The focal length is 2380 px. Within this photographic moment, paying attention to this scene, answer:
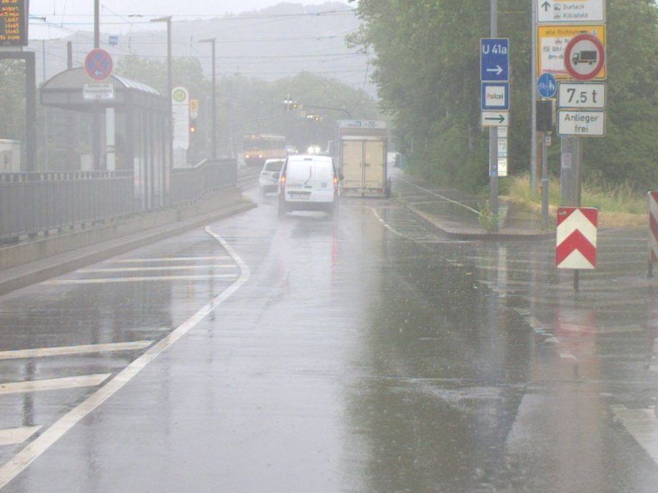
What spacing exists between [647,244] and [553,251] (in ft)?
3.83

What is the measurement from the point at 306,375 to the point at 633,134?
499cm

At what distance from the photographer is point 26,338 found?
28.6 m

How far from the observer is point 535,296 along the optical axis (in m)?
29.4

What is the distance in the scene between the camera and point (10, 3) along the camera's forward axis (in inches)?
1121

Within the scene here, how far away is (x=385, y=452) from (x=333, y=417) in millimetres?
785

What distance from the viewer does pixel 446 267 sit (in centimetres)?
2941

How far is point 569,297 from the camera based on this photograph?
2934cm

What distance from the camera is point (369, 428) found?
2933 centimetres

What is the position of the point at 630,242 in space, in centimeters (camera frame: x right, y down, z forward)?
(373, -4, 2929)

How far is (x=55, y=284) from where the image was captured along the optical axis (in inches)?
1131

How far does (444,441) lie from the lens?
2934 cm

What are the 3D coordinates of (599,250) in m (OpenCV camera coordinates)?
(3.35, 0.05, 29.36)

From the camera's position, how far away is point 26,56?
28.5 meters

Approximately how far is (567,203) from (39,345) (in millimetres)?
6673

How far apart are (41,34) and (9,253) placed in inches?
104

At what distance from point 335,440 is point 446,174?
139 inches

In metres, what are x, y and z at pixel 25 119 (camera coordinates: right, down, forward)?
(-3.64, -1.52, 28.58)
